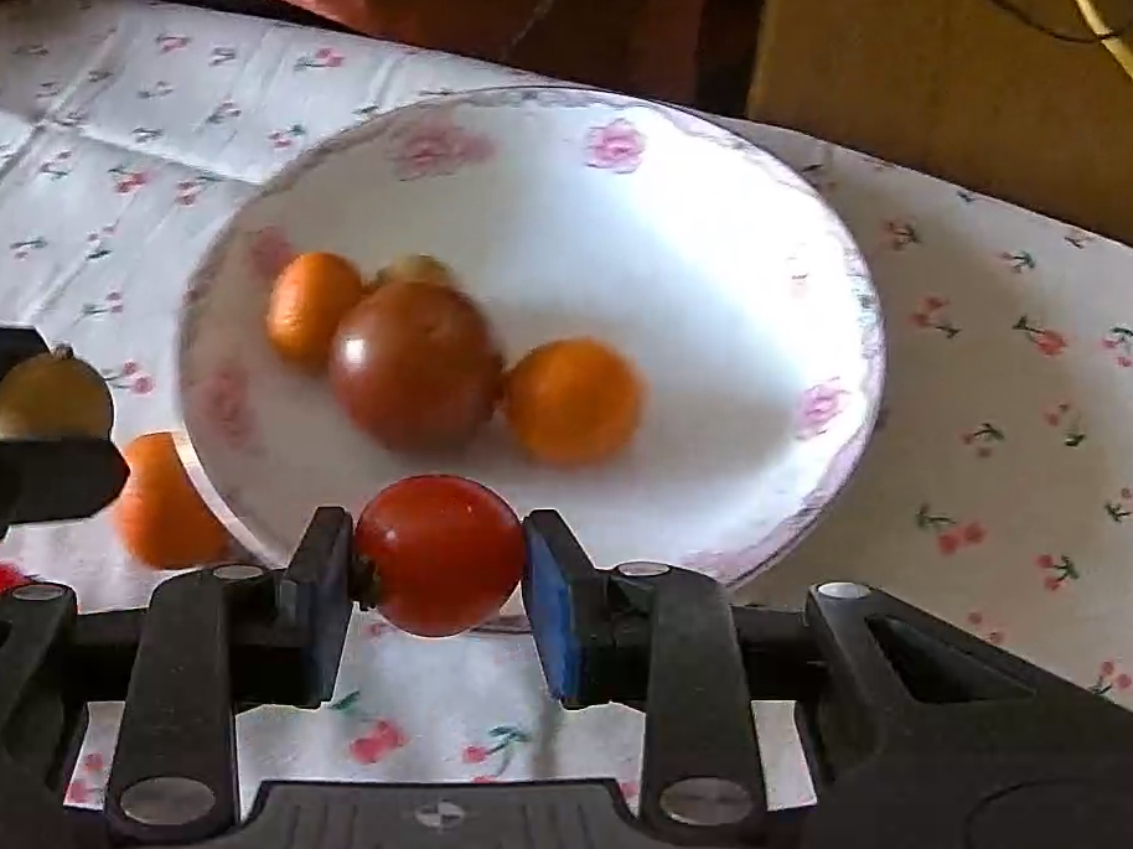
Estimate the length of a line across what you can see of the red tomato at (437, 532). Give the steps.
Physical size ≈ 2.7 cm
Edges: (422, 476), (464, 631)
Apparent size = √((464 − 422)² + (631 − 476)²) = 161 px
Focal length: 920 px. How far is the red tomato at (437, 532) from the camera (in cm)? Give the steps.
Depth = focal length × physical size / apparent size = 920 × 2.7 / 161 = 15.4 cm
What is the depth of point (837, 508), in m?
0.219
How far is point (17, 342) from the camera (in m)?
0.187
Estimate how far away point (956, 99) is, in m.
0.269
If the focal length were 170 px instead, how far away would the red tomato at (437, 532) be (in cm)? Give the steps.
Depth = focal length × physical size / apparent size = 170 × 2.7 / 161 = 2.9 cm
